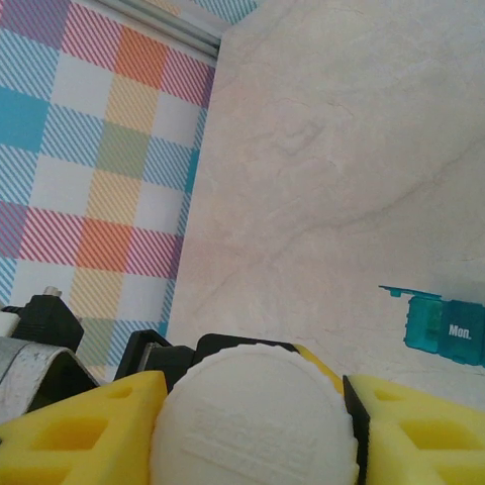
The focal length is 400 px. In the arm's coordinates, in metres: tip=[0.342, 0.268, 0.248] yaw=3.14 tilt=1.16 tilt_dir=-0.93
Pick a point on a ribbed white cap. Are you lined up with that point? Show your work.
Ribbed white cap: at (254, 434)
Going straight down, the gripper lands at: (255, 393)
Error right in the picture ~ 0.011 m
Error up in the picture ~ -0.008 m
Picture right, in the arm's axes = (cos(yaw), sin(yaw)) = (cos(3.14), sin(3.14)) = (-1.000, 0.002)
Picture up, in the arm's axes = (-sin(yaw), cos(yaw)) = (-0.002, -1.000)
Move = error right * picture right + error up * picture up = 0.011 * (-1.000, 0.002) + (-0.008) * (-0.002, -1.000) = (-0.011, 0.008) m
New position = tip + move = (0.342, 0.268) + (-0.011, 0.008) = (0.331, 0.276) m
Distance to move = sqrt((-0.011)**2 + 0.008**2) = 0.014 m
Lined up (within 0.02 m)? 0.014 < 0.02, so yes
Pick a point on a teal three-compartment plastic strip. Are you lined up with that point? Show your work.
Teal three-compartment plastic strip: at (476, 338)
Going straight down, the gripper lands at: (255, 393)
Error right in the picture ~ -0.047 m (measured in the arm's xy plane; from this camera angle, the point appears right of the landing spot)
Error up in the picture ~ 0.032 m
Picture right, in the arm's axes = (cos(yaw), sin(yaw)) = (cos(3.14), sin(3.14)) = (-1.000, 0.002)
Picture up, in the arm's axes = (-sin(yaw), cos(yaw)) = (-0.002, -1.000)
Move = error right * picture right + error up * picture up = -0.047 * (-1.000, 0.002) + 0.032 * (-0.002, -1.000) = (0.047, -0.032) m
New position = tip + move = (0.342, 0.268) + (0.047, -0.032) = (0.389, 0.236) m
Distance to move = sqrt(0.047**2 + (-0.032)**2) = 0.057 m
Lined up (within 0.02 m)? 0.057 >= 0.02, so no
